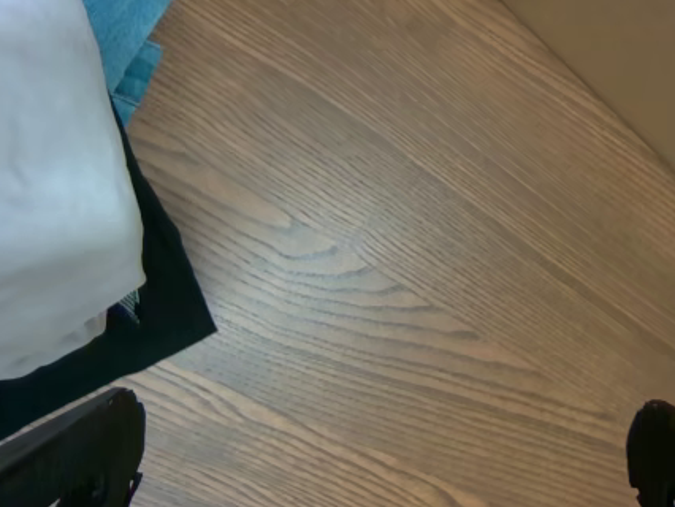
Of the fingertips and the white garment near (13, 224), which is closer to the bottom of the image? the fingertips
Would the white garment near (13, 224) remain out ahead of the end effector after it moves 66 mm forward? yes
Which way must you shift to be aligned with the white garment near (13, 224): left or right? left
